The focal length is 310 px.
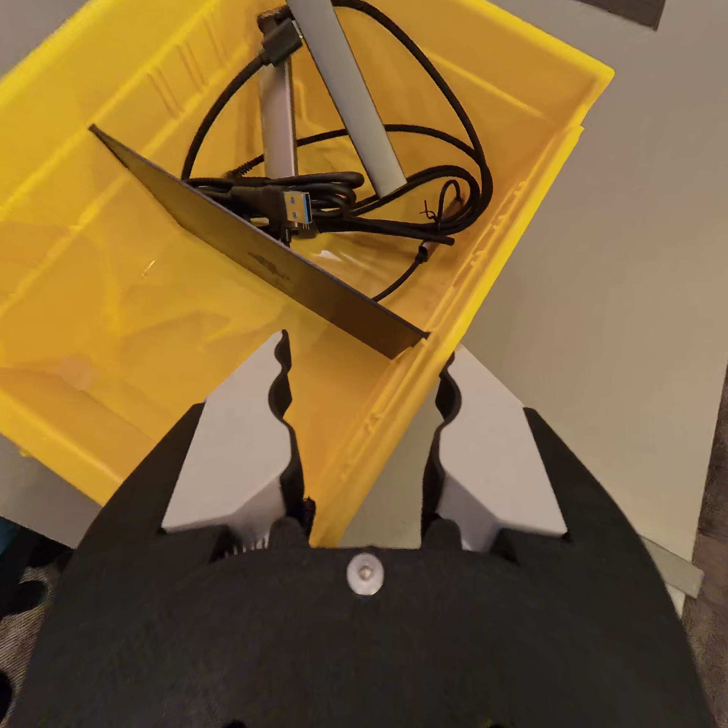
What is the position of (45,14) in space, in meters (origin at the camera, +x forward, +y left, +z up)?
(0.257, 0.268, 0.294)

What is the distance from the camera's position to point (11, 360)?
0.551 feet

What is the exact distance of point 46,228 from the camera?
152mm

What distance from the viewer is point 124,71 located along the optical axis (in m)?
0.15

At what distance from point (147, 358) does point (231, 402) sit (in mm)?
154

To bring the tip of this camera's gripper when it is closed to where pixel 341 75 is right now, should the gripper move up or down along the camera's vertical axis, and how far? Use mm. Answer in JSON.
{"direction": "up", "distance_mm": 126}

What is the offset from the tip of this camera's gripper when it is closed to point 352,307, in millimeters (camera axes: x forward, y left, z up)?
(7, 6, 15)

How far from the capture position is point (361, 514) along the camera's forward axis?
197 mm

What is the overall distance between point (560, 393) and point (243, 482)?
22.2 centimetres

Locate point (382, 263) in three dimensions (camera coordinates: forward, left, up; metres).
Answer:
(0.222, -0.013, 0.073)

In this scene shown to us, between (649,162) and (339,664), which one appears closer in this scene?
(339,664)

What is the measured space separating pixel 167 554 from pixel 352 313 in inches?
5.23

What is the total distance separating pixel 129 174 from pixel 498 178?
21.9 cm

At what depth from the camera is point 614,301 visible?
23.0cm

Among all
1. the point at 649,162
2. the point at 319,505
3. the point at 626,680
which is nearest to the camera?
the point at 626,680

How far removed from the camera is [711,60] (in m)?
0.27

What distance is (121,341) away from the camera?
20.3 cm

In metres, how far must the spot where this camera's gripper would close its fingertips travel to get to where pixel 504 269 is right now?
0.14

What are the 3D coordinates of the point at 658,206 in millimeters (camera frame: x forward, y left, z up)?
(246, -237, 127)

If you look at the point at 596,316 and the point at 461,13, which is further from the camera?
the point at 596,316

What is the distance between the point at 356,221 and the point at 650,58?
0.33 meters

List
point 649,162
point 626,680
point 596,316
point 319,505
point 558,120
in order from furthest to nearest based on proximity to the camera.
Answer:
point 649,162
point 596,316
point 558,120
point 319,505
point 626,680

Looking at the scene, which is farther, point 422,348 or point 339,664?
point 422,348

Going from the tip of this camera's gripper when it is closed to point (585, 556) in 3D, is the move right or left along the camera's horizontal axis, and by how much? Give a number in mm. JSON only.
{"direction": "right", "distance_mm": 40}

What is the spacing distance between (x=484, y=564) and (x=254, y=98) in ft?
0.89

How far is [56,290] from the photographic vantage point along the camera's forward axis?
0.555 ft

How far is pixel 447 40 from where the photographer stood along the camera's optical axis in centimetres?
15.7
